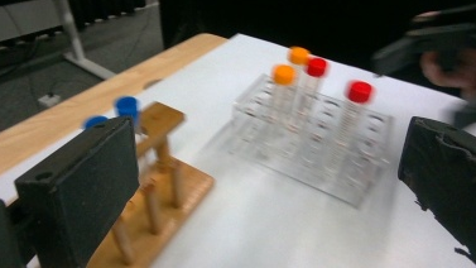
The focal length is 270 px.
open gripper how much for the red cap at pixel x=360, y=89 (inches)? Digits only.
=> 0.7
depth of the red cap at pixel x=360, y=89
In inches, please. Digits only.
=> 8.8
